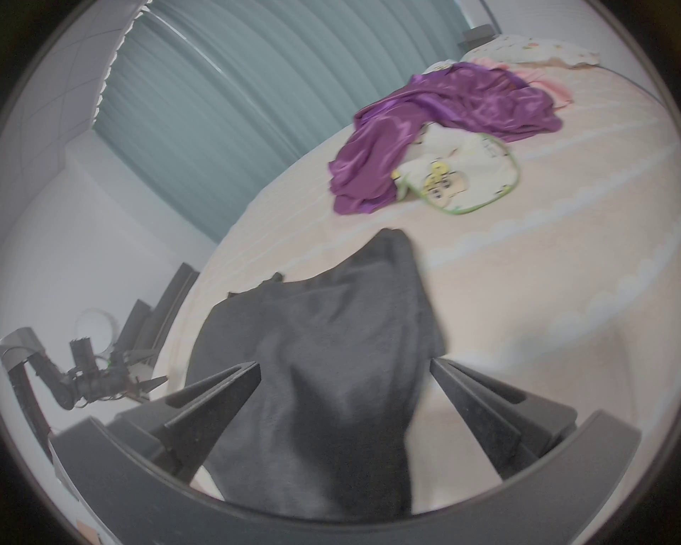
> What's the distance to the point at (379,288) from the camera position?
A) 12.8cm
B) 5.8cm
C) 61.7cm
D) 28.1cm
A
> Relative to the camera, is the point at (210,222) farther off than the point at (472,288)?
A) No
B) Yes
B
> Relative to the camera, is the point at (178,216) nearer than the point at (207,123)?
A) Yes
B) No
B
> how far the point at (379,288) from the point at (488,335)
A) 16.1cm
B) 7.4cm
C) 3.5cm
B
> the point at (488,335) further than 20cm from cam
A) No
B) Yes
A
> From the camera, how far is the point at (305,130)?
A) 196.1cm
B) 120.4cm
B
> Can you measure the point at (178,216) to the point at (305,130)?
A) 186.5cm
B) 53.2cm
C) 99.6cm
A
